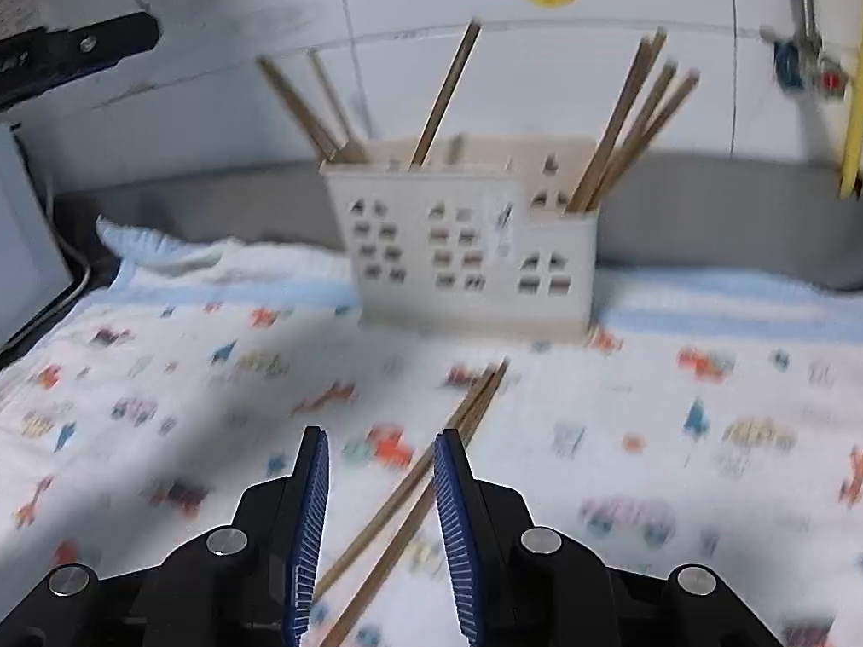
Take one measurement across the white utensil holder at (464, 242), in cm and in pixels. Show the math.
Real size ≈ 14.8 cm
Opposite edges: (456, 331), (461, 136)
Apparent size = √((461 − 456)² + (331 − 136)²) = 195 px
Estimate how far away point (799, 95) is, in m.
0.303
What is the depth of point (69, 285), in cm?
61.8
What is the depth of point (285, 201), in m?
0.504
